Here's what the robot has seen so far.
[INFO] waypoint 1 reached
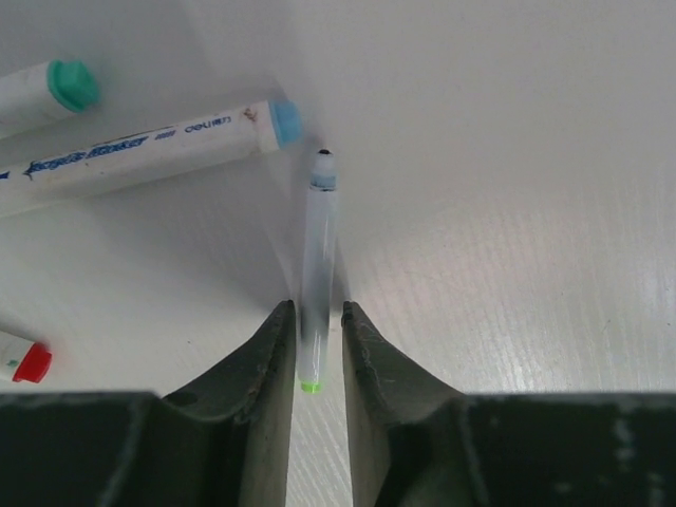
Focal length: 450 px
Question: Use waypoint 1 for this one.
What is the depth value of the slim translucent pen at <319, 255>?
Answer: around 5.5 inches

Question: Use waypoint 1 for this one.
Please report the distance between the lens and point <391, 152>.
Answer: around 5.2 inches

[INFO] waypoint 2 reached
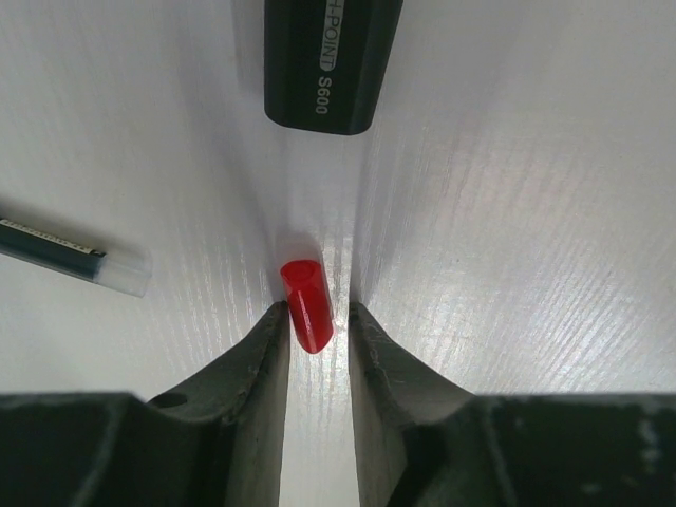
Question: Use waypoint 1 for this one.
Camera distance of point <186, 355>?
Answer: around 6.0 inches

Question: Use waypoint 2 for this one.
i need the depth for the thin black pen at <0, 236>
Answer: around 4.9 inches

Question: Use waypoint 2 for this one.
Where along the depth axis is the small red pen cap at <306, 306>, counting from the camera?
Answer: around 5.4 inches

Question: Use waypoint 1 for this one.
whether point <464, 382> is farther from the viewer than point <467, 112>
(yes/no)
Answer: yes

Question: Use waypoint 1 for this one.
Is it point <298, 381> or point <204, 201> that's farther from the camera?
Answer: point <298, 381>

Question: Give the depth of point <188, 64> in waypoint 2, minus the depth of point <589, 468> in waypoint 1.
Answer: 2.6 inches

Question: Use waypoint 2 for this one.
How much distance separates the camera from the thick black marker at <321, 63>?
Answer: around 3.4 inches

